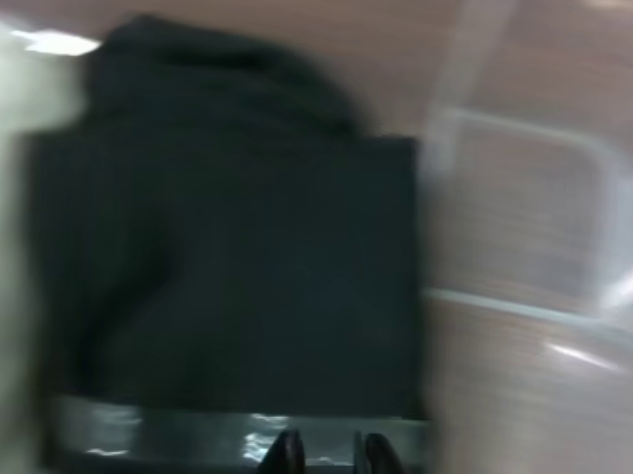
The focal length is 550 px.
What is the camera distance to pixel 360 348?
154mm

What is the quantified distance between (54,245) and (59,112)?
38 millimetres

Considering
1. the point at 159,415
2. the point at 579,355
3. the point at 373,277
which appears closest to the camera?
the point at 159,415

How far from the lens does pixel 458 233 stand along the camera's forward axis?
21.2 centimetres

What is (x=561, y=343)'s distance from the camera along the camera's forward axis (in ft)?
0.68

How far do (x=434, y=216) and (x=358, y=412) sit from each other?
0.09 meters

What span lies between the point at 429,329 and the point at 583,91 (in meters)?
0.11

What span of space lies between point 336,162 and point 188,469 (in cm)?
9.3

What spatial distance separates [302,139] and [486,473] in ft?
0.47

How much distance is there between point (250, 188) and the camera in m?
0.15

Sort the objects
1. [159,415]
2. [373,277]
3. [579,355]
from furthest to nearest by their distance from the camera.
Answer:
[579,355] > [373,277] > [159,415]

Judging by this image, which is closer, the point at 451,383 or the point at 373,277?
the point at 373,277

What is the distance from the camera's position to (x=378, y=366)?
0.501ft

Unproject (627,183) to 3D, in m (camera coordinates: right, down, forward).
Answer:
(0.122, -0.021, 0.209)

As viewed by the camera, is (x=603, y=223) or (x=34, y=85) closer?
(x=34, y=85)

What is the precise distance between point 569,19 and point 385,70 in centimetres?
7.5

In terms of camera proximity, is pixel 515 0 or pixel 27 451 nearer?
pixel 27 451

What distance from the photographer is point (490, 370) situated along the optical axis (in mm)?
206

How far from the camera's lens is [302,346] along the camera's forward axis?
0.15 m

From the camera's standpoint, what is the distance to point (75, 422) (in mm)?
140

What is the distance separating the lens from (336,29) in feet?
0.70

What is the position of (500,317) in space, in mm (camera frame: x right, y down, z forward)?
(71, 31, 207)

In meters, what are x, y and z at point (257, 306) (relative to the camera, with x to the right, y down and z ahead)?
(-0.016, 0.019, 0.150)
